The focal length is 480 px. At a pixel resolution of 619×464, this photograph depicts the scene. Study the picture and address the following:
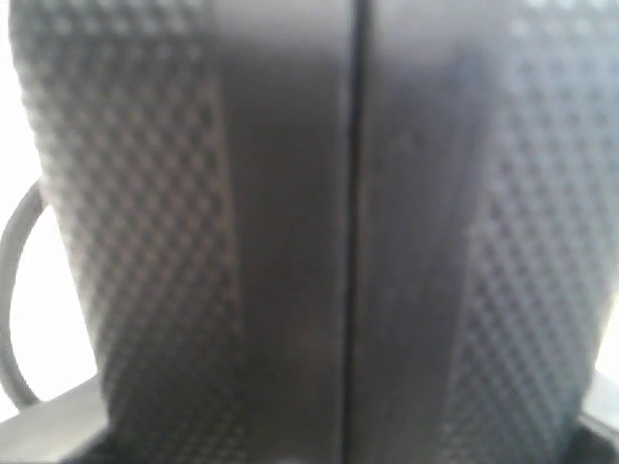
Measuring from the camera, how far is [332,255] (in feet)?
0.170

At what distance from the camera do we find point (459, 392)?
6.0 centimetres

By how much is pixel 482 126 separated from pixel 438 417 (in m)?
0.039

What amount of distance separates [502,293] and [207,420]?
3.9 cm

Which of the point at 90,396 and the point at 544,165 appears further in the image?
the point at 90,396

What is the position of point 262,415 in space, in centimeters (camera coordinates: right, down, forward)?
(-0.6, 2.7, 6.3)

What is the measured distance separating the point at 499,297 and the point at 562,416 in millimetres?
23

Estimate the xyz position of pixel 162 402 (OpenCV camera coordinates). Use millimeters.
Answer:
(-19, 25, 63)

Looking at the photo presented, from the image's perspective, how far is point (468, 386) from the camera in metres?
0.059

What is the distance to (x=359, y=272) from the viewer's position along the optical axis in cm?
5.3

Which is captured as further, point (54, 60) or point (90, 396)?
point (90, 396)

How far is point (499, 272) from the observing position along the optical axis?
0.169 ft

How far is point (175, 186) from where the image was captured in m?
0.050

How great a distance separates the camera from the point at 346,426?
0.209ft

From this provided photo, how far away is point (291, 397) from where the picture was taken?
0.061 metres

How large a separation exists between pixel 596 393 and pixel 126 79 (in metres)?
0.069

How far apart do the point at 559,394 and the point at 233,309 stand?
1.68 inches

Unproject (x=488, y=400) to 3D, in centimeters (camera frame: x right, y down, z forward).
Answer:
(2.3, 2.4, 6.0)

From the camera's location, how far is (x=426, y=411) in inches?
2.46
